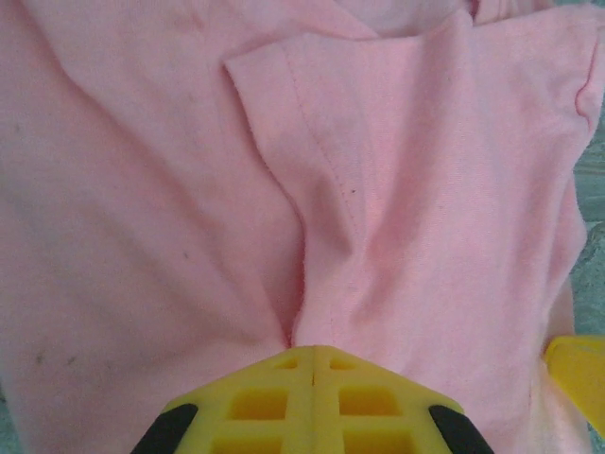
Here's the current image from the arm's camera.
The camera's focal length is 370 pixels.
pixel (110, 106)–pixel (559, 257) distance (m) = 0.200
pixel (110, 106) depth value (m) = 0.096
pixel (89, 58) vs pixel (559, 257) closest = pixel (89, 58)
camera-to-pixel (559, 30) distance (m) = 0.189
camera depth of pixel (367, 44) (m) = 0.138
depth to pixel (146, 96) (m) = 0.102
